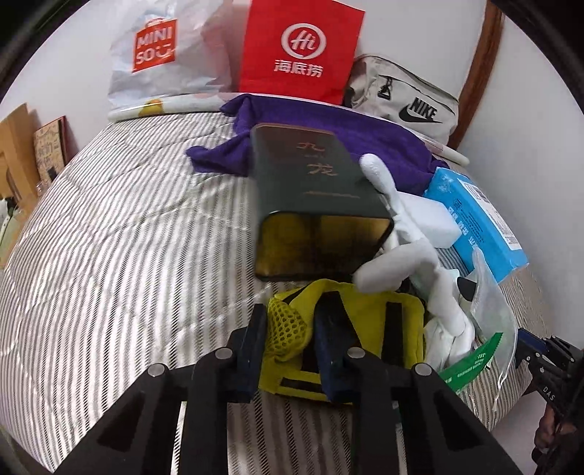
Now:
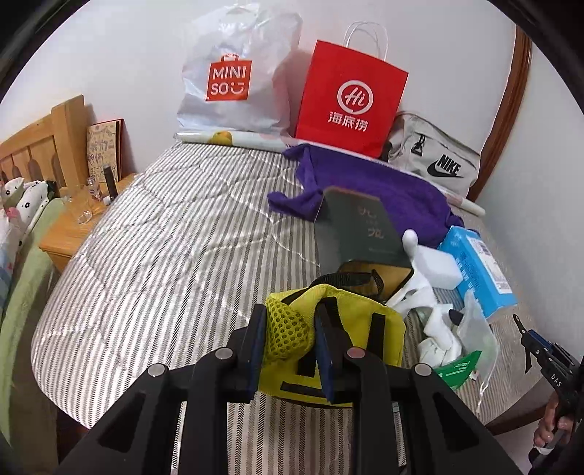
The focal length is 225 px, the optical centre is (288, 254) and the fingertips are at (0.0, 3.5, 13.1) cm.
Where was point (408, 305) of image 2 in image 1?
[396, 270]
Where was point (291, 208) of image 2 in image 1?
[216, 163]
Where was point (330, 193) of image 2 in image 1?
[256, 132]
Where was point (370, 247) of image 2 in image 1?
[314, 190]
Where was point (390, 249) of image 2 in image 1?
[348, 191]
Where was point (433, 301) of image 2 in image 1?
[436, 265]
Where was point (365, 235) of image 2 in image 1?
[305, 173]
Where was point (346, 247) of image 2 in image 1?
[273, 194]
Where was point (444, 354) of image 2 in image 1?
[452, 340]
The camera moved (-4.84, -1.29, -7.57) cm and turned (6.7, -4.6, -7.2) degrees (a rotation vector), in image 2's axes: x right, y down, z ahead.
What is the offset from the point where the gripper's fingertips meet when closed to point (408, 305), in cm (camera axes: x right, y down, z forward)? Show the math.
In image 1: (396, 270)
Lens distortion: too large to triangulate
Depth by eye ≈ 18.6 cm
Right of the camera ≈ 11.2 cm
Down from the camera ≈ 4.9 cm
Offset = (right, down, depth) - fingertips = (11.2, 4.9, 18.6) - (0.0, 3.5, 13.1) = (11.2, 1.4, 5.5) cm
Between the fingers? no
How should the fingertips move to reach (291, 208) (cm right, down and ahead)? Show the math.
In image 1: (216, 163)
Lens distortion: too large to triangulate
Depth by eye ≈ 29.5 cm
Right of the camera = (x - centre x) * depth / focal length = (291 - 288) * 29.5 / 225 = 0.4 cm
Down from the camera = (y - centre y) * depth / focal length = (208 - 254) * 29.5 / 225 = -6.0 cm
Offset = (right, down, depth) - fingertips = (0.4, -6.0, 29.5) - (0.0, 3.5, 13.1) = (0.4, -9.5, 16.4) cm
Between the fingers? no
